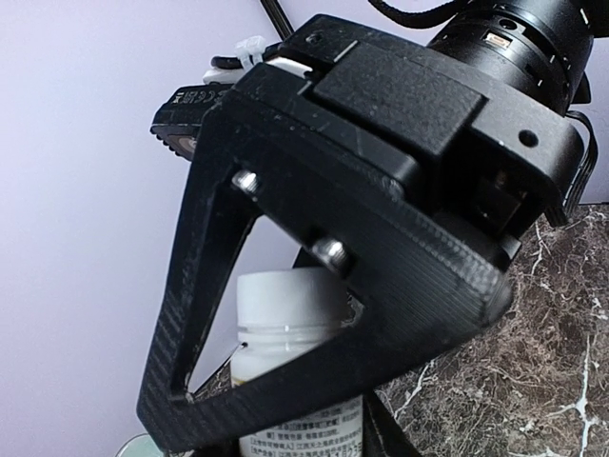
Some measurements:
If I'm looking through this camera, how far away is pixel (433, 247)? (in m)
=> Approx. 0.039 meters.
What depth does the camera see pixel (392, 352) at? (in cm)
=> Approx. 4.1 centimeters.
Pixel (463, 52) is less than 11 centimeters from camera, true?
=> Yes.
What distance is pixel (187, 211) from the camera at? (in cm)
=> Approx. 6.5 centimeters.
